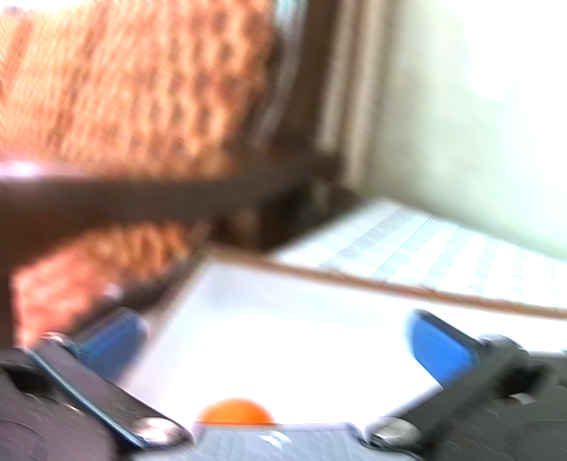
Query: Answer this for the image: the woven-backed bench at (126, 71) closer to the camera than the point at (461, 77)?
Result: No.
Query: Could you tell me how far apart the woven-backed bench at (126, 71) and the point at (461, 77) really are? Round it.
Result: I'd say 23 inches.
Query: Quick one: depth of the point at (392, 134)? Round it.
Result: That's 25 inches.
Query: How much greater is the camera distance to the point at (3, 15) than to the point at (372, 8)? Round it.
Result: Around 28 inches, I think.
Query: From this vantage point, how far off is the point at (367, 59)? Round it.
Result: 23 inches.
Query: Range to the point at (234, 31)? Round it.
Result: 21 inches, roughly.
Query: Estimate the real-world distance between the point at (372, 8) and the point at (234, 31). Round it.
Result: Approximately 9 inches.
